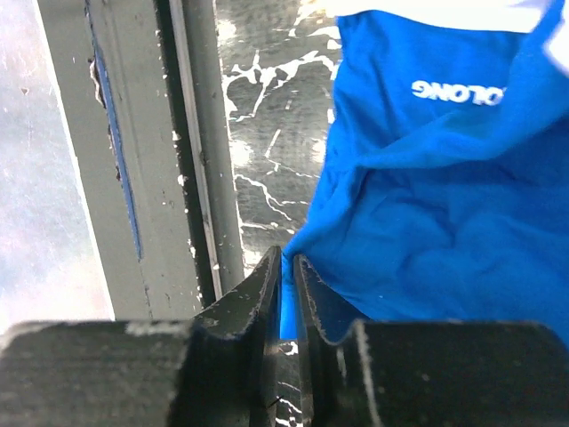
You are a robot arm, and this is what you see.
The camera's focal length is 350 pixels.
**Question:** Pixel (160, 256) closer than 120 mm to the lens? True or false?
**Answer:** False

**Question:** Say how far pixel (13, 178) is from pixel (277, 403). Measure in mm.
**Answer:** 344 mm

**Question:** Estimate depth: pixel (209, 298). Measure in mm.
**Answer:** 255 mm

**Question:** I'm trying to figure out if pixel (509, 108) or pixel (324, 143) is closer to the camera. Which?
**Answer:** Pixel (509, 108)

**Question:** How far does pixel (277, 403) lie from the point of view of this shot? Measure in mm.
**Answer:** 241 mm

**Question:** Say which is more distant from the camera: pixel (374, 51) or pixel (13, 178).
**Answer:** Pixel (13, 178)

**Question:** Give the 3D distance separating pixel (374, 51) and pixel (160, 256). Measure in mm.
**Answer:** 203 mm

